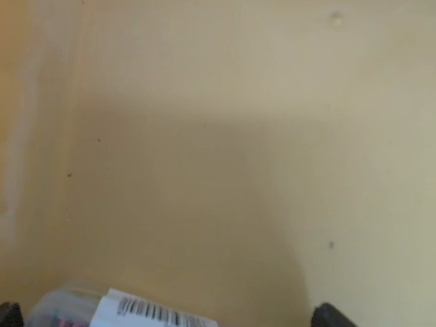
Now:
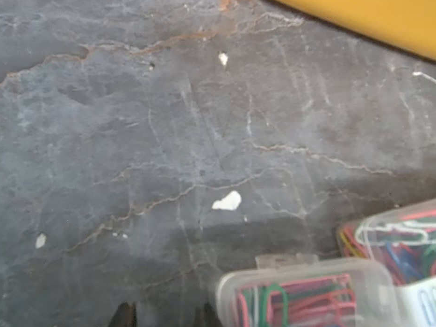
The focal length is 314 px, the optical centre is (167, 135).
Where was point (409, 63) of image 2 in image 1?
out of view
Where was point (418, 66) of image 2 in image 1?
out of view
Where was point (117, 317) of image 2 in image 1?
moved
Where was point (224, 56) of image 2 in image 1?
out of view
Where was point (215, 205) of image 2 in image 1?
out of view
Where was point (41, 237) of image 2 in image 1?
out of view
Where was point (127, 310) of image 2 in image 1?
moved
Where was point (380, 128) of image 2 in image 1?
out of view
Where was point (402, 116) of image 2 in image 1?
out of view
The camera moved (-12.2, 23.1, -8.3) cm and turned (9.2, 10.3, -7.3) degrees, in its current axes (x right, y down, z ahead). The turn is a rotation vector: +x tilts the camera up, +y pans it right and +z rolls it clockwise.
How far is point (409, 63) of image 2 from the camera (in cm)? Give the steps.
Same point in image 1: out of view, so can't triangulate
Depth ≈ 14.8 cm
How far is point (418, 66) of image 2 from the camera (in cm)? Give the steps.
Same point in image 1: out of view, so can't triangulate
Depth ≈ 14.9 cm
